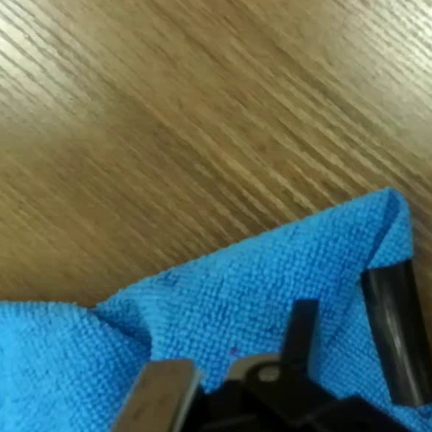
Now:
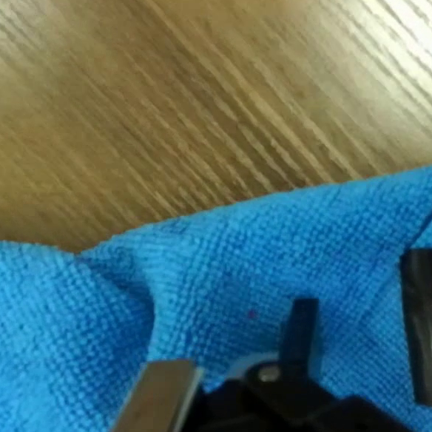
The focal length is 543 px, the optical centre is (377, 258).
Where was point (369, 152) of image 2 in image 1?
[327, 191]
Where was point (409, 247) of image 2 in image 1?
[366, 266]
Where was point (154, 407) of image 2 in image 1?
on the gripper
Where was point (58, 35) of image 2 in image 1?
[62, 126]
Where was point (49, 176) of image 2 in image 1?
[68, 243]
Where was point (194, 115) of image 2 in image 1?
[177, 178]
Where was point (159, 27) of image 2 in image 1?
[141, 108]
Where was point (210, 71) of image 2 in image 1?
[186, 139]
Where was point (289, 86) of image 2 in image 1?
[253, 143]
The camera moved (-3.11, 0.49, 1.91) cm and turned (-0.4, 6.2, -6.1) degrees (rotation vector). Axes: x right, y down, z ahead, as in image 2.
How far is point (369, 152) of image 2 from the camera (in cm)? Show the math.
In image 1: (327, 191)
Lens distortion: small
Corrected for the turn = (327, 191) rotated by (0.4, -6.2, 6.1) degrees = (275, 178)
Parallax in x = 275 - 369 = -94 px
Pixels from centre = 275 - 377 = -102 px
Depth = (focal length * move right - pixels from centre * move ahead) / parallax = (543 * (-3.11) - (-102) * 1.91) / (-94) = (-1688.73 - (-194.82)) / (-94) = -1493.91 / (-94) = 15.9 cm
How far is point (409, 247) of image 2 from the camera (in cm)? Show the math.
In image 1: (366, 266)
Lens distortion: small
Corrected for the turn = (366, 266) rotated by (0.4, -6.2, 6.1) degrees = (306, 258)
Parallax in x = 306 - 409 = -103 px
Pixels from centre = 306 - 377 = -71 px
Depth = (focal length * move right - pixels from centre * move ahead) / parallax = (543 * (-3.11) - (-71) * 1.91) / (-103) = (-1688.73 - (-135.61)) / (-103) = -1553.12 / (-103) = 15.1 cm
